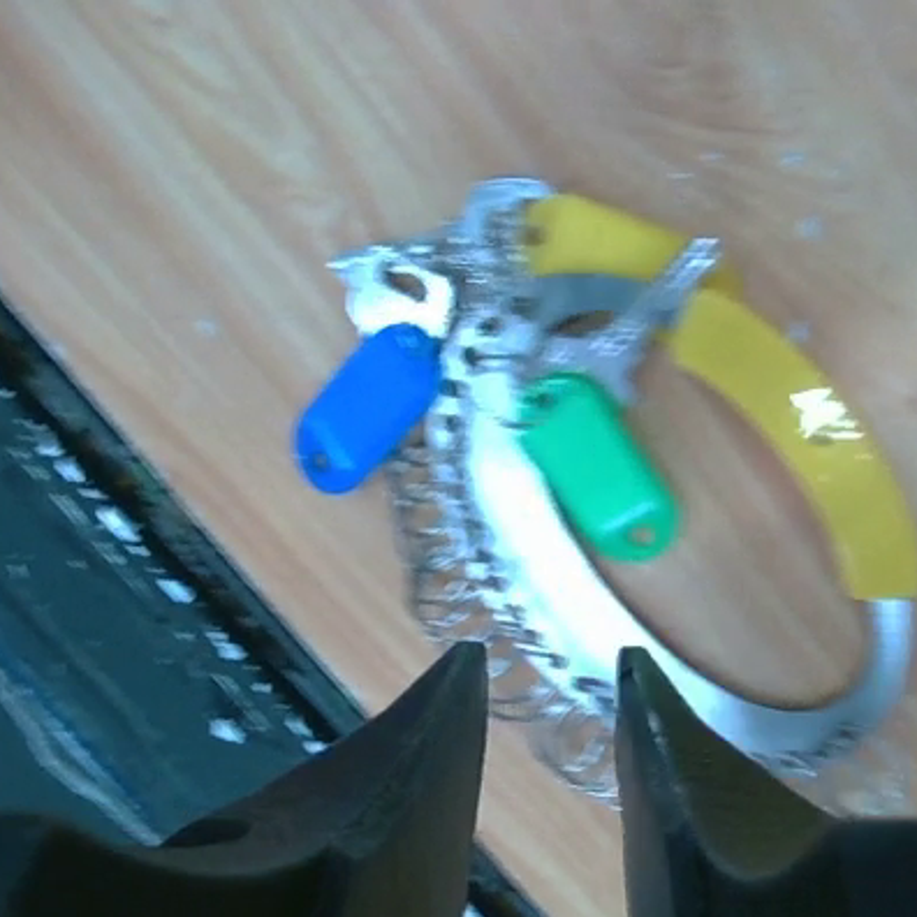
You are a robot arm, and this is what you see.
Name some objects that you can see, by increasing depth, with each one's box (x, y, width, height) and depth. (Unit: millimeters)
1. silver key: [535, 239, 187, 166]; 196 mm
2. green key tag: [521, 373, 160, 190]; 201 mm
3. blue key tag: [294, 324, 146, 169]; 204 mm
4. metal chain: [387, 377, 229, 427]; 222 mm

